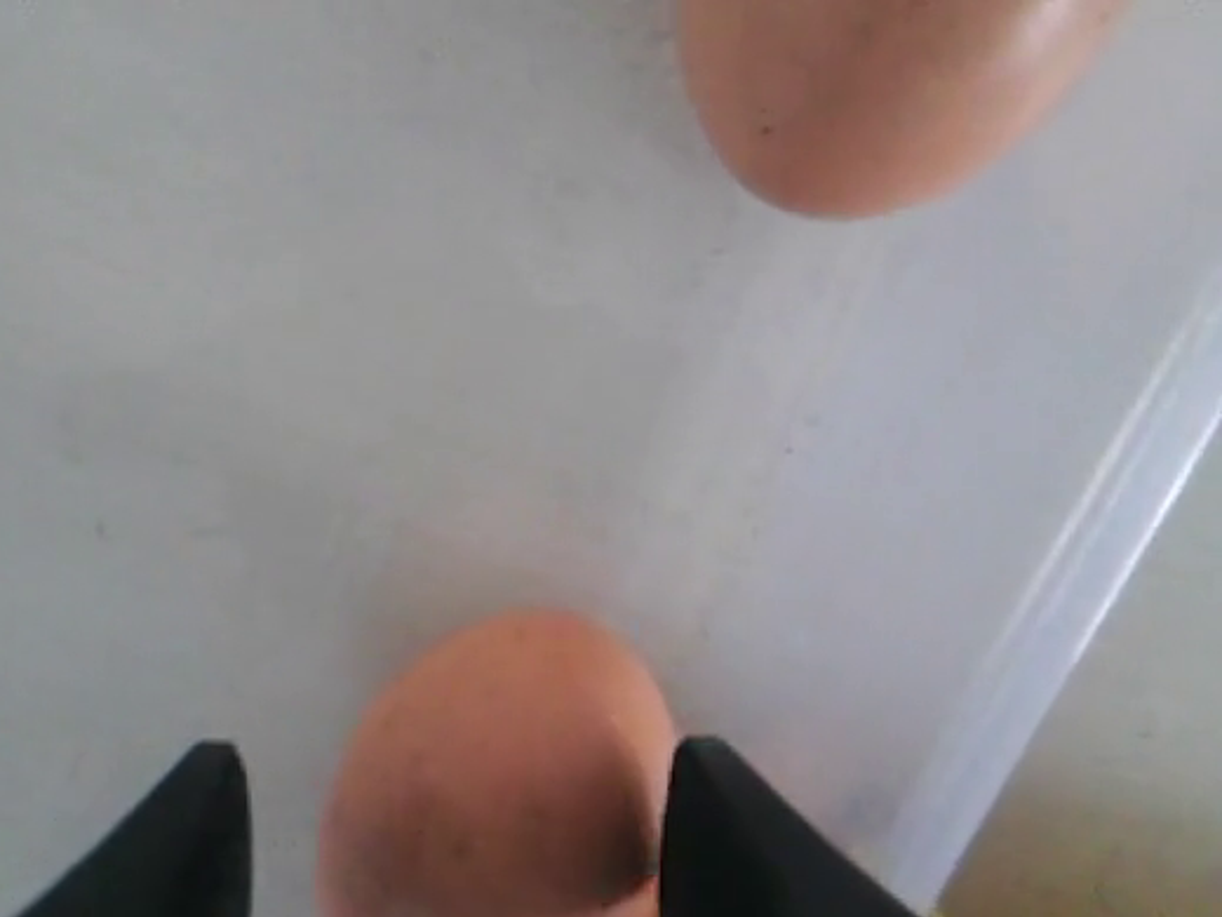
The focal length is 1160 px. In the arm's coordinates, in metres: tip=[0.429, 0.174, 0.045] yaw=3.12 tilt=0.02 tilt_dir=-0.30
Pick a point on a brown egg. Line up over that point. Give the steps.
Brown egg: pixel (487, 845)
Where the gripper would land: (462, 796)
Error right in the image: about 0.003 m
Error up in the image: about -0.005 m
Image right, in the arm's axes = (cos(yaw), sin(yaw)) = (cos(3.12), sin(3.12)) = (-1.000, 0.022)
Image up, in the arm's axes = (-sin(yaw), cos(yaw)) = (-0.022, -1.000)
Move = error right * image right + error up * image up = 0.003 * (-1.000, 0.022) + (-0.005) * (-0.022, -1.000) = (-0.003, 0.005) m
Goal = tip + move = (0.429, 0.174) + (-0.003, 0.005) = (0.426, 0.179) m
Distance to move = sqrt((-0.003)^2 + 0.005^2) = 0.006 m
Lined up already (within 0.02 m)? 0.006 < 0.02, so yes
